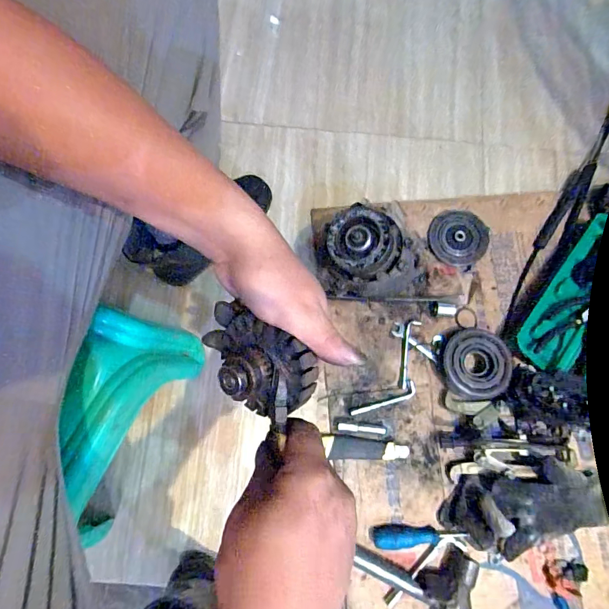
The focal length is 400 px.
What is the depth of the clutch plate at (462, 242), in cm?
74.9
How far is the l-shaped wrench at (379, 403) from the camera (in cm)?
67.5
